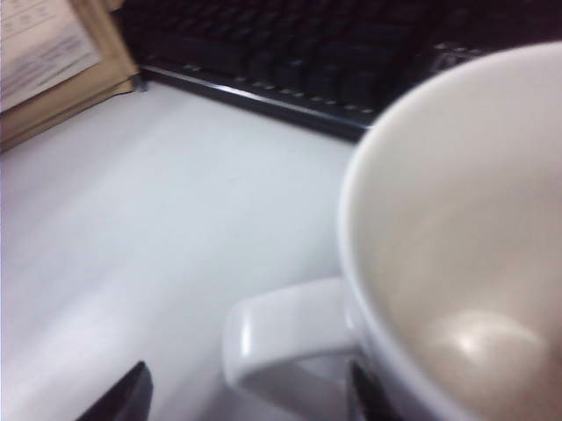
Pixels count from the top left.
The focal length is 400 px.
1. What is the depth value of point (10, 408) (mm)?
Roughly 188 mm from the viewpoint.
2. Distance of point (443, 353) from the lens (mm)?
152 mm or so.
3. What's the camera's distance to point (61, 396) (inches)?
Close to 7.3 in.
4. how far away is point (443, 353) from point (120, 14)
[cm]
My estimate is 36.3 cm.
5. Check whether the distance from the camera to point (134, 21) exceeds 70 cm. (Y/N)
N.
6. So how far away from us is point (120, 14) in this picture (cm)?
That's 35.1 cm.
